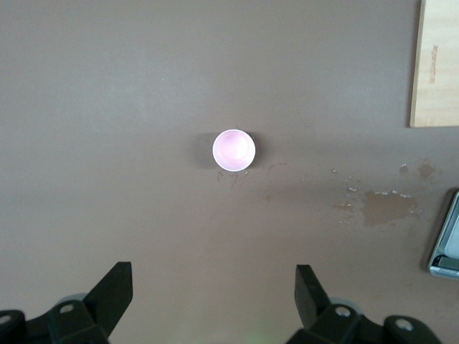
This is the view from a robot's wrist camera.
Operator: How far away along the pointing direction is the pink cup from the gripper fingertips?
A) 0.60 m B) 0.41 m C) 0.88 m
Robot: B
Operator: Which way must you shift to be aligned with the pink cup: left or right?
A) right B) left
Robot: A
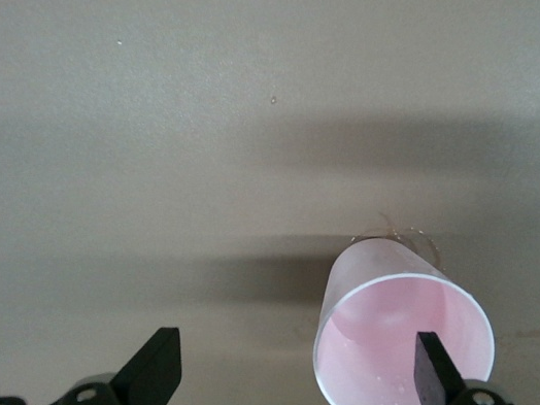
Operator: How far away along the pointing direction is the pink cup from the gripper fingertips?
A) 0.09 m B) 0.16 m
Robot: A
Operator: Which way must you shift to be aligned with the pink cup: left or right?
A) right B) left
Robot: A
